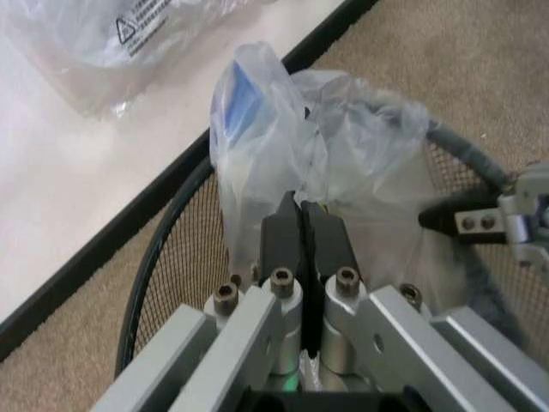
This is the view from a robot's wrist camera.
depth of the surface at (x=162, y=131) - 43.6 centimetres
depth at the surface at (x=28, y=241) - 39.5 centimetres
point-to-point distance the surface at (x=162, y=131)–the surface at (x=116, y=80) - 13.7 centimetres
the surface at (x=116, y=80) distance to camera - 29.9 centimetres
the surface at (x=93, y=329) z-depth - 46.0 centimetres
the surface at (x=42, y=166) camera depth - 35.4 centimetres
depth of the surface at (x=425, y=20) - 54.6 centimetres
